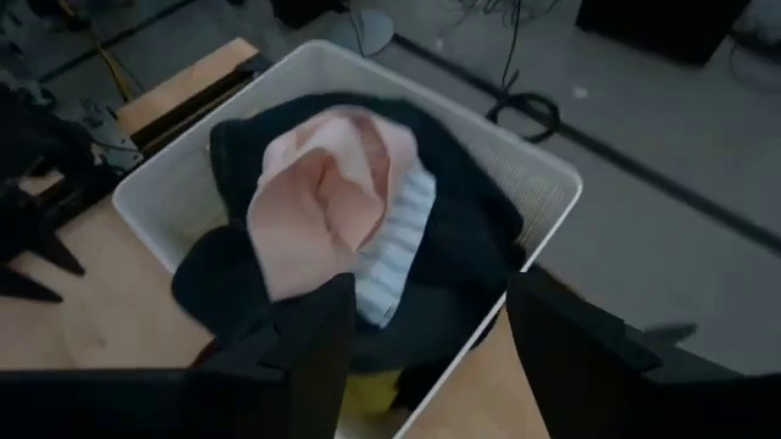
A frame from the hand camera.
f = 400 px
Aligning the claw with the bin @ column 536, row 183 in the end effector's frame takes 13.4 cm right and 4.8 cm down.
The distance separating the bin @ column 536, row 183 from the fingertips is 32.2 cm.
